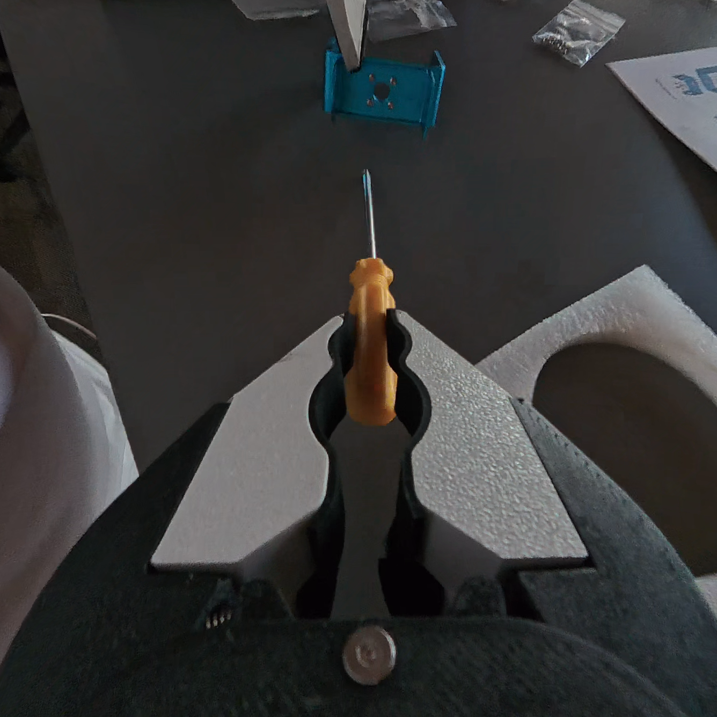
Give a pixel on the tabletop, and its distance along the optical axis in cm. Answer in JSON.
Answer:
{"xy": [207, 184], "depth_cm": 21.3}

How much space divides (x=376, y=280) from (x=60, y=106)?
204 millimetres

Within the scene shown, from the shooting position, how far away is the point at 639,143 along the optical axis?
0.24 metres

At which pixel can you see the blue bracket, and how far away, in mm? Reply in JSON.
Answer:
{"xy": [382, 92], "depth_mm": 198}

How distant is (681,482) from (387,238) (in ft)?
0.52

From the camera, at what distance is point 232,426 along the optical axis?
0.295ft

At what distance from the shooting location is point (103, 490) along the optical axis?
0.20 m

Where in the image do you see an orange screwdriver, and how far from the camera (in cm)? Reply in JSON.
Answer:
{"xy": [367, 357], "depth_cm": 14.0}

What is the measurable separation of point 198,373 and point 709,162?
0.953 feet

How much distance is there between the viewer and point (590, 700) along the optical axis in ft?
0.15

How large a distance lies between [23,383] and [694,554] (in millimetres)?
270

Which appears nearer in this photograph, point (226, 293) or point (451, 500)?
point (451, 500)

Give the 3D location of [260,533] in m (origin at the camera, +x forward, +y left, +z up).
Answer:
(0.069, 0.015, -0.027)

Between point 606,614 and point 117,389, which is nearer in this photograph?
point 606,614

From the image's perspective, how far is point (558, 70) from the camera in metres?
0.27

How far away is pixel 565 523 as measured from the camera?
68 millimetres

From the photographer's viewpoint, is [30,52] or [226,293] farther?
[30,52]

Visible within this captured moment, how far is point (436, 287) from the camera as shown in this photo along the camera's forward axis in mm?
195

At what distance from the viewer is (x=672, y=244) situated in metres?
0.21

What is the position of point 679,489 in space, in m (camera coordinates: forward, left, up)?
(0.162, -0.124, -0.050)
